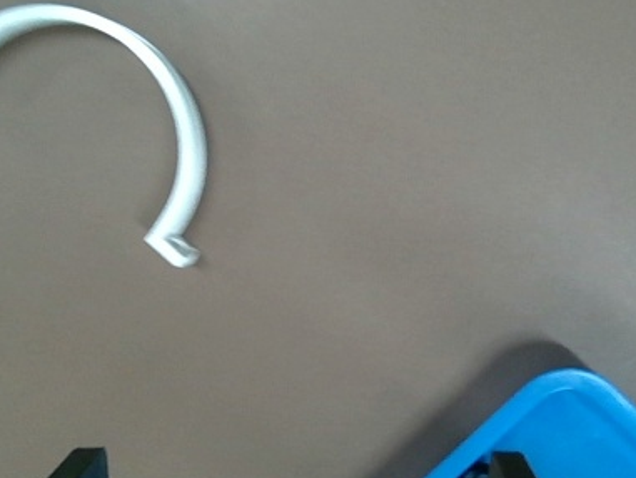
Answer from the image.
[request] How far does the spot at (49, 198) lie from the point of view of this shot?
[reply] 41.1 cm
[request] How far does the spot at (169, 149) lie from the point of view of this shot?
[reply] 40.0 cm
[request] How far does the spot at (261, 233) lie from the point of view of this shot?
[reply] 40.8 cm
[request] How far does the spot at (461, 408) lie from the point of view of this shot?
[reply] 42.8 cm
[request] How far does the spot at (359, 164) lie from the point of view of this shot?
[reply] 39.6 cm
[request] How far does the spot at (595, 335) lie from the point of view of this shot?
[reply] 41.2 cm
